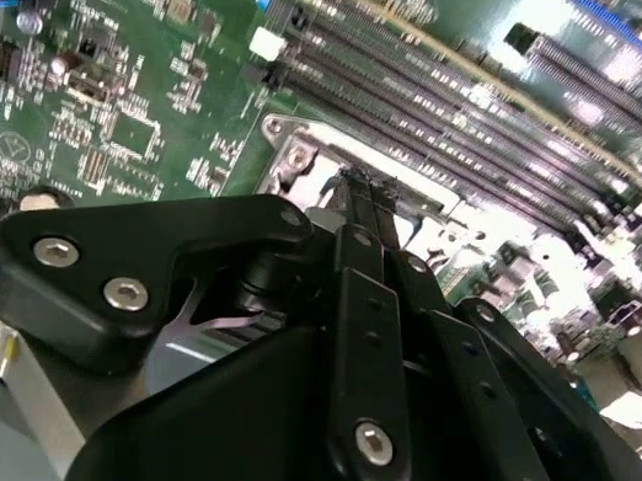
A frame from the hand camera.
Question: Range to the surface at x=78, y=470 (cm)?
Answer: Around 5.3 cm

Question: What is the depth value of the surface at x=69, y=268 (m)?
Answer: Around 0.070 m

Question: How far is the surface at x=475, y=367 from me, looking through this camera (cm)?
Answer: Around 8.7 cm

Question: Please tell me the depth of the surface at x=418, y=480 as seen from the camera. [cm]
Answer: Around 6.9 cm

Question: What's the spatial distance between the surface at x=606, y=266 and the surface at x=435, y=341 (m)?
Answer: Around 0.128 m

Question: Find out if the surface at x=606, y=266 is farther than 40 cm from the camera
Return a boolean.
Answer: False

